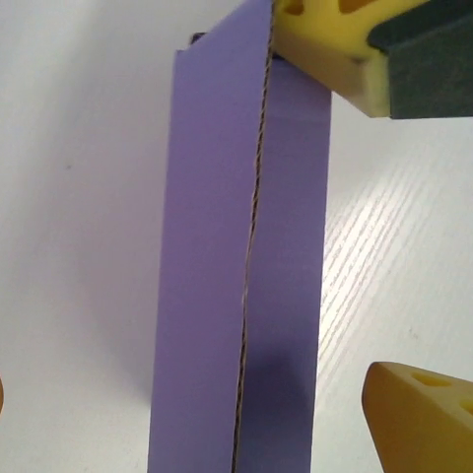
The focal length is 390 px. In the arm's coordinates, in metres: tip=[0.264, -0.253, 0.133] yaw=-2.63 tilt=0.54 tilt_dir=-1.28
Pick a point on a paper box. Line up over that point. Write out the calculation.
Paper box: pixel (256, 334)
Where the gripper would land: (160, 315)
Error right in the picture ≈ 0.019 m
Error up in the picture ≈ 0.009 m, ignoring height (the point only appears below the landing spot because of the viewpoint)
Picture right, in the arm's axes = (cos(yaw), sin(yaw)) = (cos(-2.63), sin(-2.63)) = (-0.872, -0.490)
Picture up, in the arm's axes = (-sin(yaw), cos(yaw)) = (0.490, -0.872)
Move = error right · picture right + error up · picture up = 0.019 · (-0.872, -0.490) + 0.009 · (0.490, -0.872) = (-0.012, -0.017) m
New position = tip + move = (0.264, -0.253) + (-0.012, -0.017) = (0.252, -0.270) m
Length of the move = √((-0.012)² + (-0.017)²) = 0.021 m
Already lined up (within 0.02 m)? 0.021 ≥ 0.02, so no
